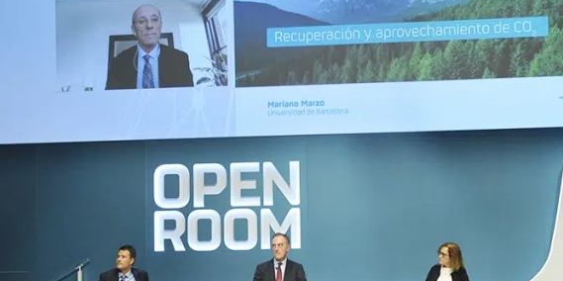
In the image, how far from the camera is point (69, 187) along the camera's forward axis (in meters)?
8.81

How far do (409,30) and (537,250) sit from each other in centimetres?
231

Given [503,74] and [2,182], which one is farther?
[2,182]

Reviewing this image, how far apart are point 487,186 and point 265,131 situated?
2.08 meters

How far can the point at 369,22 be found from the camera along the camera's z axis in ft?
25.4

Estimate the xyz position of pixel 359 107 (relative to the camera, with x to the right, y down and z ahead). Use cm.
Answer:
(66, -28, 771)

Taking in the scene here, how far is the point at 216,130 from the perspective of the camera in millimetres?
7875

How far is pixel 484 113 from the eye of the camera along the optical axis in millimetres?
7503

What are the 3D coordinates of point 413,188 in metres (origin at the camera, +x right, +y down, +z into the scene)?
(1.20, 0.44, 8.27)

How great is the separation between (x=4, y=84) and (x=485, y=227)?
444 centimetres

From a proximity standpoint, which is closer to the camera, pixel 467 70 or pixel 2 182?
pixel 467 70

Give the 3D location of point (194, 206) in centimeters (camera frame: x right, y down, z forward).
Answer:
(-81, 62, 864)

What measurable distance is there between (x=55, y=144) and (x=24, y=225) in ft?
2.68

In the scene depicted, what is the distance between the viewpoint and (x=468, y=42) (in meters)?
7.56

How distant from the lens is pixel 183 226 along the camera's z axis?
8.61 meters

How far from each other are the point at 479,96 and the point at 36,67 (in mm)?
3842

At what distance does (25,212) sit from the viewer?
29.1ft

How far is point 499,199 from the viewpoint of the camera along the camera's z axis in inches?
320

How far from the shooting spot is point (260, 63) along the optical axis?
311 inches

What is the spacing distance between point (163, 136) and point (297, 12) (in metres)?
1.56
